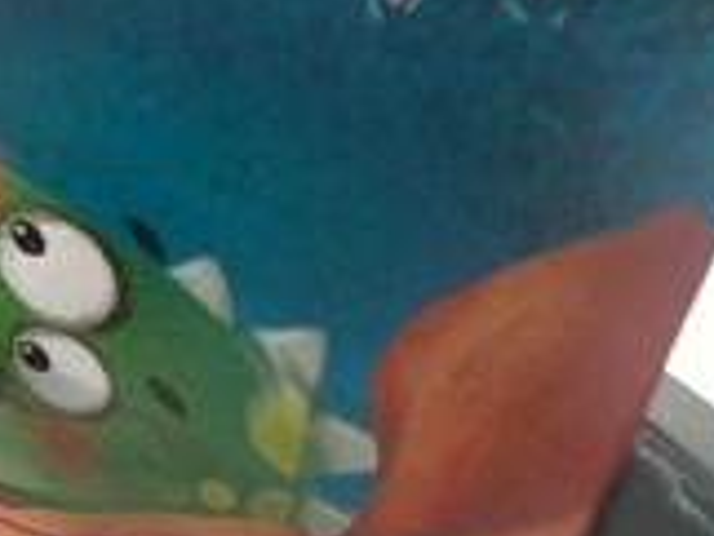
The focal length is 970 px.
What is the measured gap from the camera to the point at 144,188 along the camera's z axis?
7.4 centimetres

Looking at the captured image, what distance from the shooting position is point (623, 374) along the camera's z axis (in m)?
0.07

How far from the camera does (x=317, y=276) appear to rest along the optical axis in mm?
75

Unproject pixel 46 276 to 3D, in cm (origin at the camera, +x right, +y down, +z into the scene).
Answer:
(-2.7, 0.1, 8.2)

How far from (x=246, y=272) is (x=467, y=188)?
0.02 meters

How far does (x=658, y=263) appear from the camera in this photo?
0.07m

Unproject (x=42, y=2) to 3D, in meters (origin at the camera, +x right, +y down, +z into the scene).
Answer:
(-0.023, -0.019, 0.068)

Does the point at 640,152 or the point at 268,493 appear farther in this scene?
the point at 268,493

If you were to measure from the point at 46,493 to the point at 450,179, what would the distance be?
2.34 inches

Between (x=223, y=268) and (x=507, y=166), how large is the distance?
0.076ft

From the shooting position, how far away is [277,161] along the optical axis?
0.07m

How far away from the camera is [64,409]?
0.295ft

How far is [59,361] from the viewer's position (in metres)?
0.09

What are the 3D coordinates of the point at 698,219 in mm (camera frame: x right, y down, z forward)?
(21, -3, 67)

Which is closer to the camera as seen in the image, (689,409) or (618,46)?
(618,46)

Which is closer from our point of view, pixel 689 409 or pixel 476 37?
pixel 476 37

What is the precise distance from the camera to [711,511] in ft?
0.24

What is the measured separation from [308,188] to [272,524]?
0.04 m

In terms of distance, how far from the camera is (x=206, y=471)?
0.09m
